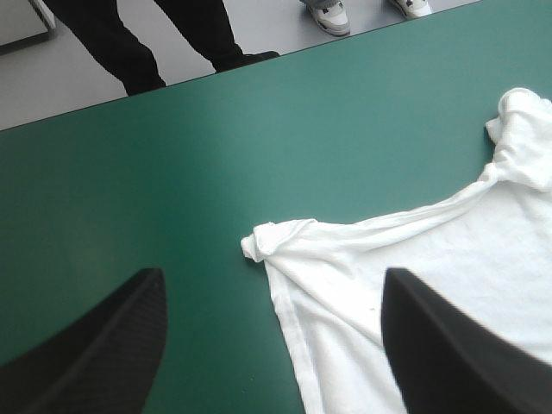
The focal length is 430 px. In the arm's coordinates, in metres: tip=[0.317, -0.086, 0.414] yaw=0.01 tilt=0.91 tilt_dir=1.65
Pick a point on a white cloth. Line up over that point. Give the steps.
White cloth: at (478, 246)
Spot straight below the gripper: (310, 403)
Error right in the picture ≈ 0.189 m
Error up in the picture ≈ 0.144 m
Picture right, in the arm's axes = (cos(yaw), sin(yaw)) = (cos(0.01), sin(0.01)) = (1.000, 0.010)
Picture up, in the arm's axes = (-sin(yaw), cos(yaw)) = (-0.010, 1.000)
Move = error right × picture right + error up × picture up = 0.189 × (1.000, 0.010) + 0.144 × (-0.010, 1.000) = (0.188, 0.146) m
Goal = tip + move = (0.317, -0.086) + (0.188, 0.146) = (0.505, 0.060) m
Length of the move = √(0.188² + 0.146²) = 0.238 m
Lined up before the move (within 0.02 m)? 0.238 ≥ 0.02, so no
